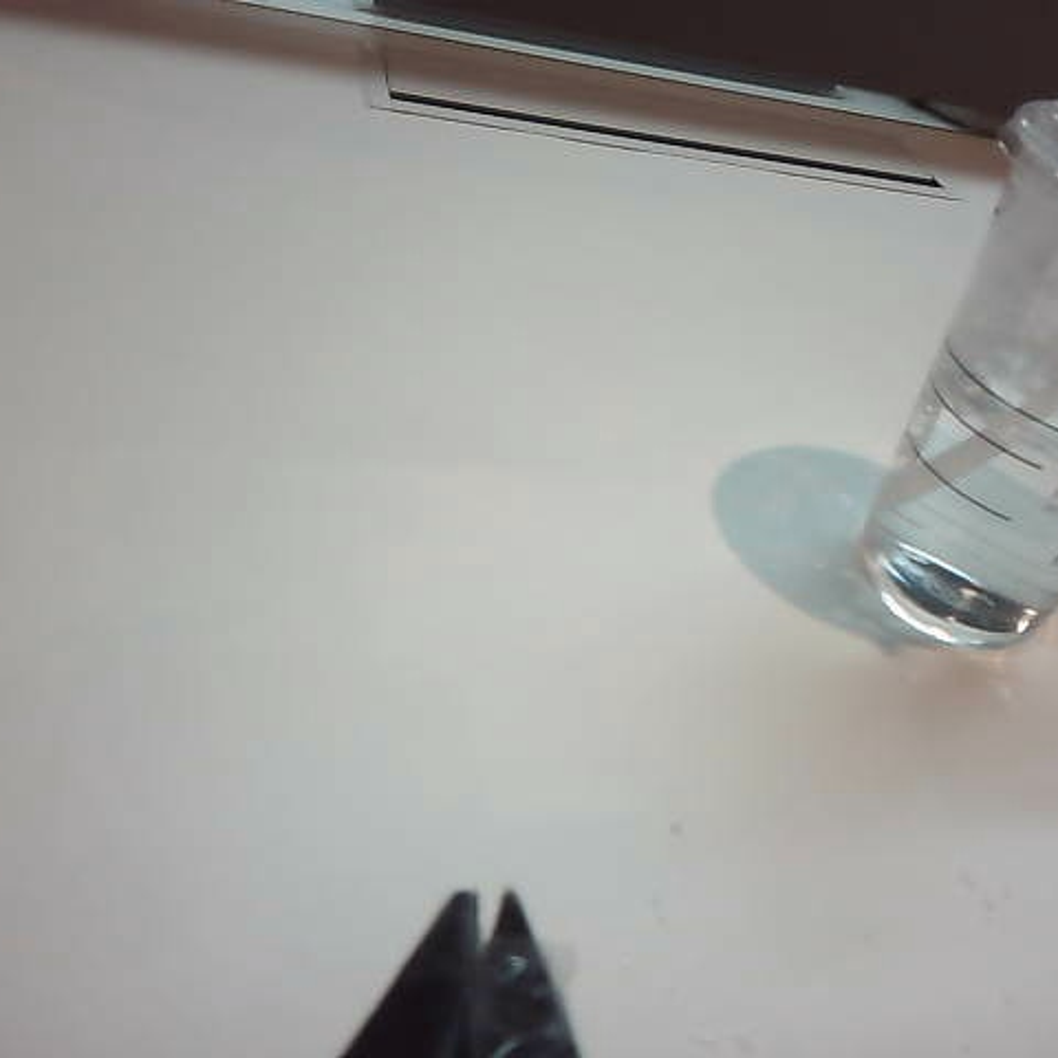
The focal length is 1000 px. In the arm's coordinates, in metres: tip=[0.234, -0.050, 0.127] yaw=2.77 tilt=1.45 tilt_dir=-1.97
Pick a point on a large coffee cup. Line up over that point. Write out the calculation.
Large coffee cup: at (1050, 397)
Where the gripper would land: below the image
Gap right in the image ≈ 0.125 m
Gap up in the image ≈ 0.162 m
Image right, in the arm's axes = (cos(yaw), sin(yaw)) = (cos(2.77), sin(2.77)) = (-0.932, 0.363)
Image up, in the arm's axes = (-sin(yaw), cos(yaw)) = (-0.363, -0.932)
Move = gap right × image right + gap up × image up = 0.125 × (-0.932, 0.363) + 0.162 × (-0.363, -0.932) = (-0.175, -0.106) m
New position = tip + move = (0.234, -0.050) + (-0.175, -0.106) = (0.059, -0.156) m
Distance to move = √((-0.175)² + (-0.106)²) = 0.205 m
Lined up already (within 0.02 m)? 0.205 ≥ 0.02, so no
